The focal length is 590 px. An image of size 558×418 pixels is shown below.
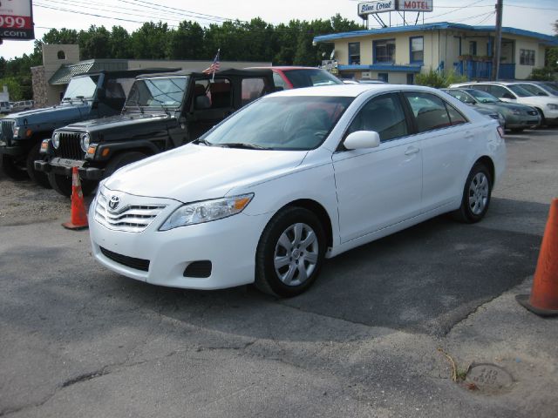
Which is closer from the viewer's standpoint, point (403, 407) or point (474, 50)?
point (403, 407)

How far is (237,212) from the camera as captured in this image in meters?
4.35

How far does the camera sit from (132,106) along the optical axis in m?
9.52

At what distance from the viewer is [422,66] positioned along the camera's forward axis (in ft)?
126

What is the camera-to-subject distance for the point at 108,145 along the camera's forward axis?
26.1 ft

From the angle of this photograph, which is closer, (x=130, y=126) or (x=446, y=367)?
(x=446, y=367)

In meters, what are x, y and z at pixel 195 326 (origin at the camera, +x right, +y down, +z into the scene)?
(-0.62, 0.87, 4.34)

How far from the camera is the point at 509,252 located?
5.81 meters

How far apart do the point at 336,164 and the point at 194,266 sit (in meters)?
1.54

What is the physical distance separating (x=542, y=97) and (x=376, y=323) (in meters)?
18.5

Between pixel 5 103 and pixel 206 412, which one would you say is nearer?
pixel 206 412

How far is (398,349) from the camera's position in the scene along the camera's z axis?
3859mm

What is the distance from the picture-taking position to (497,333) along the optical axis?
405 cm

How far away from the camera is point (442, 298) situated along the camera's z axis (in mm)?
4688

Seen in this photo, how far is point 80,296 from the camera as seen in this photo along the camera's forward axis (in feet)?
16.5

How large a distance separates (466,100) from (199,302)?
15.9m

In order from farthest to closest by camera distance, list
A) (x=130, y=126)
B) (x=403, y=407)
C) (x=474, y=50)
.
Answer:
(x=474, y=50) → (x=130, y=126) → (x=403, y=407)

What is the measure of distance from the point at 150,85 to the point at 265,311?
5.93 m

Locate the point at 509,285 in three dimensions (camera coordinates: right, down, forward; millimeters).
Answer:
(1949, 645, 4949)

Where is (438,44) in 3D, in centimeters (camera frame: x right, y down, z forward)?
(1020, -1053, 3753)

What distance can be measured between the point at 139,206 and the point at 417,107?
3.17 meters

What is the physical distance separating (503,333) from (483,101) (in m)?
16.7

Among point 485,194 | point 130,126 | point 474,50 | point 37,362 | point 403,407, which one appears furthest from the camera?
point 474,50
